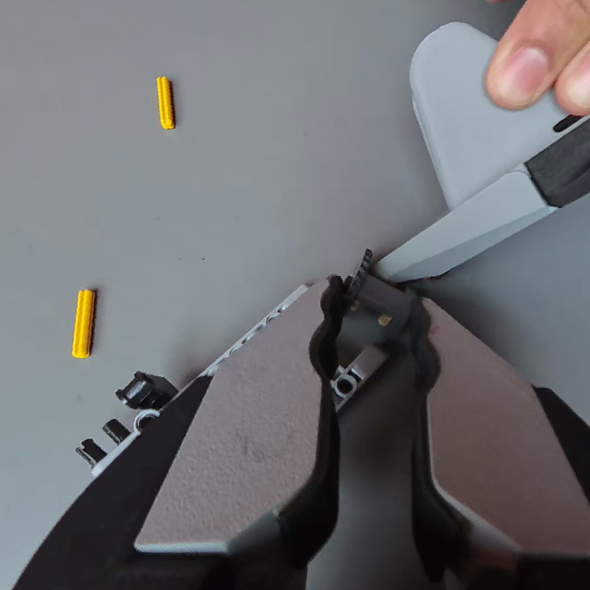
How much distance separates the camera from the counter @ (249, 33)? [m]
0.217 m
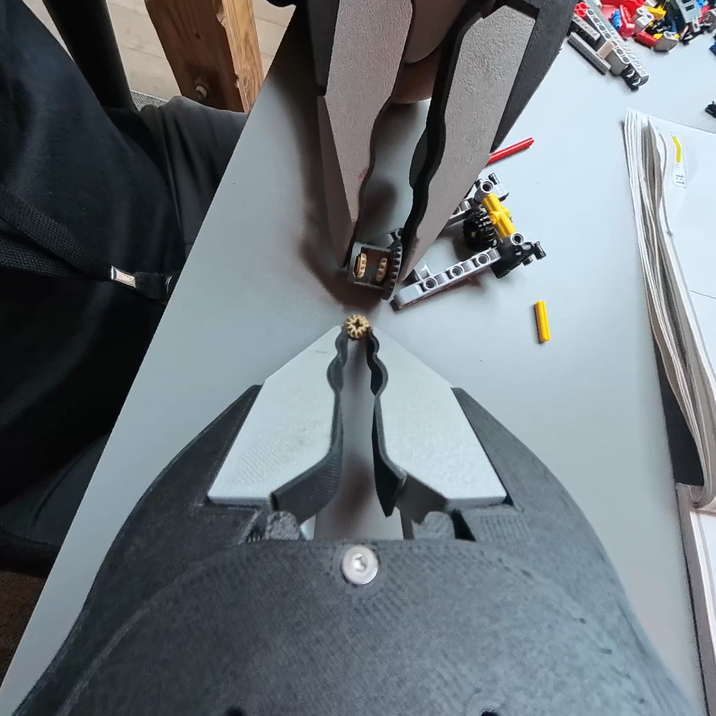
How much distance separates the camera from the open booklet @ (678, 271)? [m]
0.176 m
